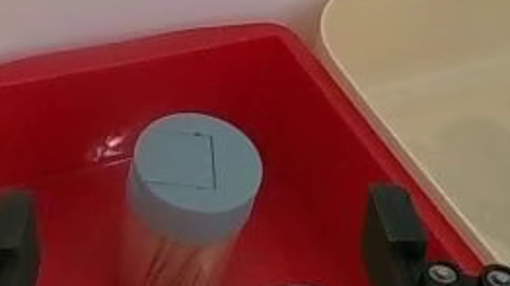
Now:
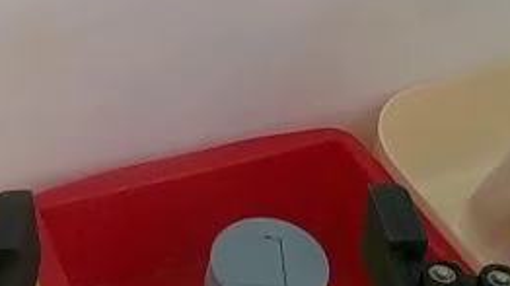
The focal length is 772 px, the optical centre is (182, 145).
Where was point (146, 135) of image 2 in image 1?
[69, 19]
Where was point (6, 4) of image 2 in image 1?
out of view
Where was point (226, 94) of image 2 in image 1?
out of view
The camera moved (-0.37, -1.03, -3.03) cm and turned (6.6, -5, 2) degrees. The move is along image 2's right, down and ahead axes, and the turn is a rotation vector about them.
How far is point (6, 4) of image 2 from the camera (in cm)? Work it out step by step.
Same point in image 1: out of view, so can't triangulate
Depth by eye ≈ 31.0 cm
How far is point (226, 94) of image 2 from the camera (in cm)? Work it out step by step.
Same point in image 1: out of view, so can't triangulate
Depth by eye ≈ 38.5 cm
